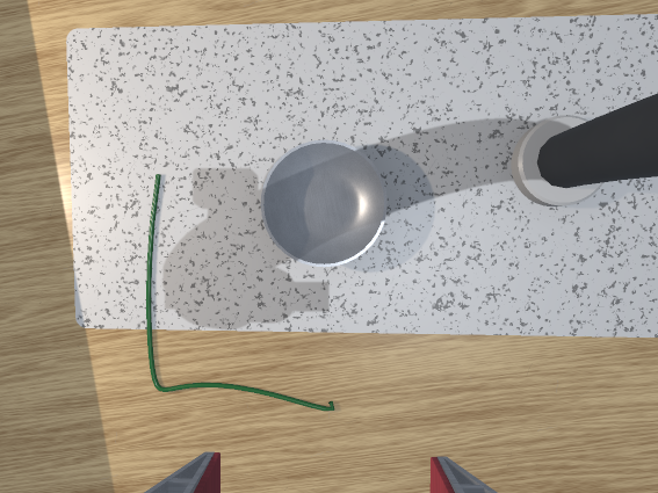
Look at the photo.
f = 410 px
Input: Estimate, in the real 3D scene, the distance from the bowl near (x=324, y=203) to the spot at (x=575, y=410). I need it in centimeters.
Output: 35.0 centimeters.
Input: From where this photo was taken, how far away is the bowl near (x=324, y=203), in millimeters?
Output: 445 millimeters.
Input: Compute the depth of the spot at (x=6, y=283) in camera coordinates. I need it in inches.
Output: 18.2 inches.
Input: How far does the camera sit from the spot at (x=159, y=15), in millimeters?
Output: 447 millimeters.
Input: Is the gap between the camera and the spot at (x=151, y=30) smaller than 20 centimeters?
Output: No.
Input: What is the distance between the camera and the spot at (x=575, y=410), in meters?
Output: 0.450 meters.
